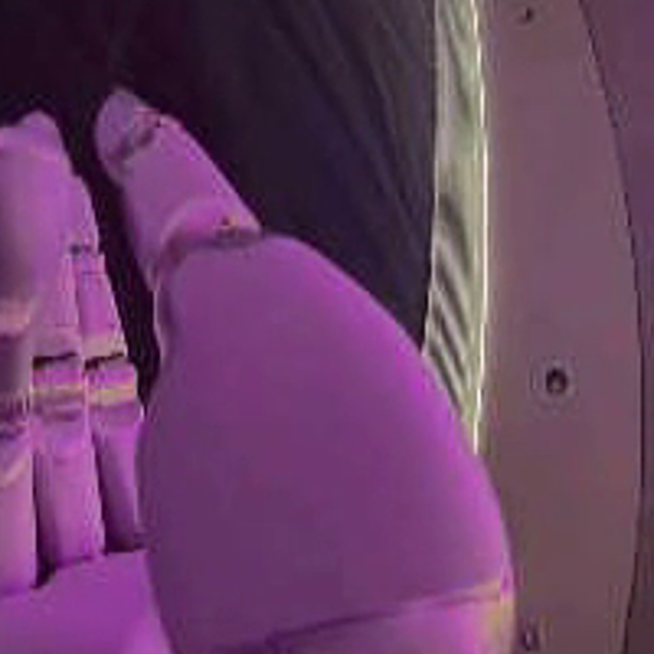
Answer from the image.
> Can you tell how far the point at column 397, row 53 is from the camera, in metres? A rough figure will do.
Approx. 1.67m.
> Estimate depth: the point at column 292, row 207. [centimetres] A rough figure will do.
Approx. 102cm.
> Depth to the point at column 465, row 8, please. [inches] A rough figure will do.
Approx. 87in.
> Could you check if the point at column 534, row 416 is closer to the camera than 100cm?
No.
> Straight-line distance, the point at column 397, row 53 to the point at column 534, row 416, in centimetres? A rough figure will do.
Approx. 121cm.
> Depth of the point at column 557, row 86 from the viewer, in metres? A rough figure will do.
Approx. 1.81m.
